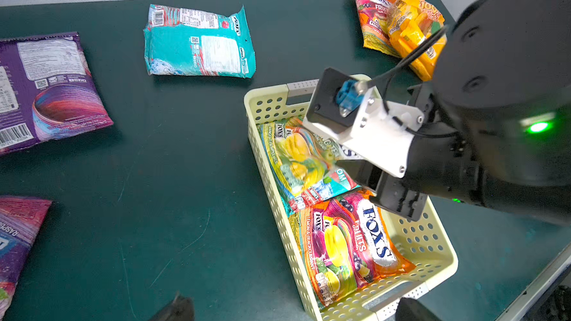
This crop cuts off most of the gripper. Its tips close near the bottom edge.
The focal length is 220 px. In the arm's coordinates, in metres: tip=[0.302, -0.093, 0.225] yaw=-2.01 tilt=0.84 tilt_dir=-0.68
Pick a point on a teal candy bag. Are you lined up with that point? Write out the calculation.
Teal candy bag: at (196, 42)
Where the gripper would land if lowered vertically: (253, 282)
Offset right in the picture ≈ -0.114 m
Offset up in the picture ≈ 0.337 m
Picture right, in the arm's axes = (cos(yaw), sin(yaw)) = (cos(-2.01), sin(-2.01)) = (-0.425, -0.905)
Picture up, in the arm's axes = (-sin(yaw), cos(yaw)) = (0.905, -0.425)
Move = offset right · picture right + offset up · picture up = -0.114 · (-0.425, -0.905) + 0.337 · (0.905, -0.425) = (0.353, -0.040) m
Target = tip + move = (0.302, -0.093) + (0.353, -0.040) = (0.655, -0.133) m
Length of the move = √(0.353² + (-0.040)²) = 0.355 m
Lined up (within 0.02 m)? 0.355 ≥ 0.02, so no
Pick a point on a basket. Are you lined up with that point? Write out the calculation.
Basket: at (419, 238)
Where the gripper would land if lowered vertically: (253, 282)
Offset right in the picture ≈ 0.241 m
Offset up in the picture ≈ 0.056 m
Picture right, in the arm's axes = (cos(yaw), sin(yaw)) = (cos(-2.01), sin(-2.01)) = (-0.425, -0.905)
Picture up, in the arm's axes = (-sin(yaw), cos(yaw)) = (0.905, -0.425)
Move = offset right · picture right + offset up · picture up = 0.241 · (-0.425, -0.905) + 0.056 · (0.905, -0.425) = (-0.052, -0.242) m
Target = tip + move = (0.302, -0.093) + (-0.052, -0.242) = (0.250, -0.335) m
Length of the move = √((-0.052)² + (-0.242)²) = 0.248 m
Lined up (within 0.02 m)? 0.248 ≥ 0.02, so no
